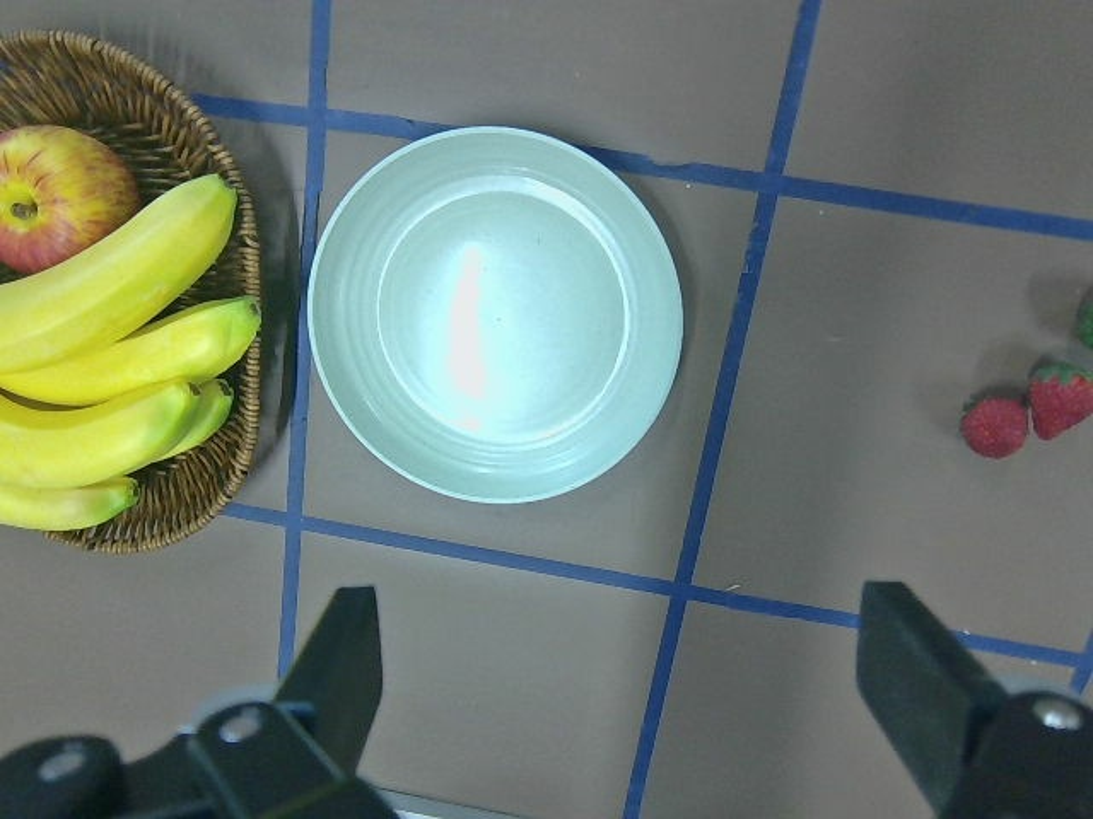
The plate measures 0.195 metres across.
The distance separating the strawberry @ (1061, 388) and the plate @ (496, 311) is roughly 0.289 metres.
